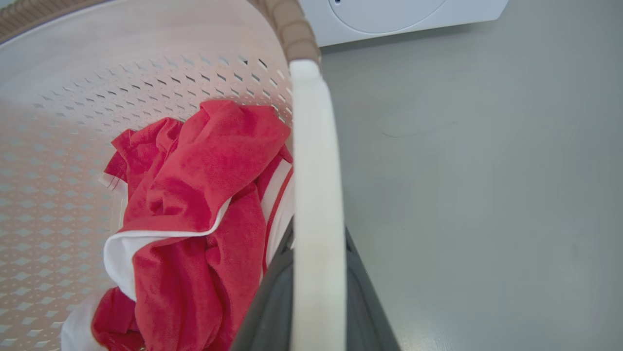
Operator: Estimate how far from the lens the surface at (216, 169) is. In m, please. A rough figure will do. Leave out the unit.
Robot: 0.14
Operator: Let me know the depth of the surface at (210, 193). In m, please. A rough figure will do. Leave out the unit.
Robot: 0.13
